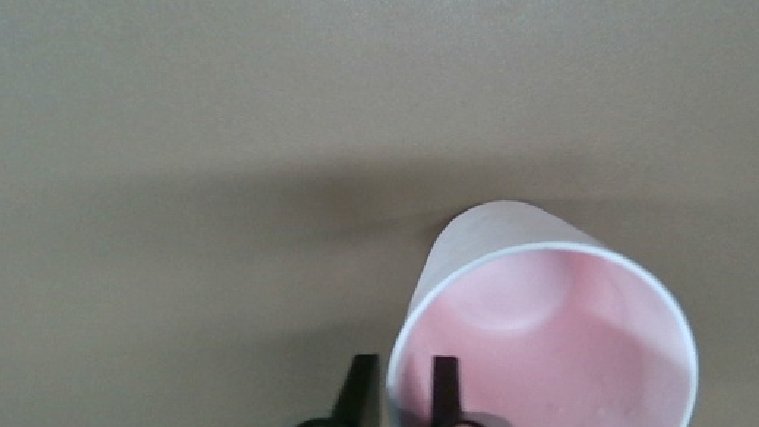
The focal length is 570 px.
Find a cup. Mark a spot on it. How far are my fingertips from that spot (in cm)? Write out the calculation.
Where the fingertips would meet: at (404, 391), depth ~ 16.4 cm
Cup: at (571, 342), depth ~ 19.2 cm
Forward = object depth - fingertip depth = 19.2 - 16.4 = 2.8 cm
Right of the fingertips ~ 5.5 cm
Down from the fingertips ~ -0.6 cm
Total distance = sqrt(forward**2 + right**2 + down**2) = sqrt(2.8**2 + 5.5**2 + (-0.6)**2) = 6.2 cm
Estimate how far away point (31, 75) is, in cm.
19.1
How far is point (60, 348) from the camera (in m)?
0.211
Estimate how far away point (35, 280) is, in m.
0.205
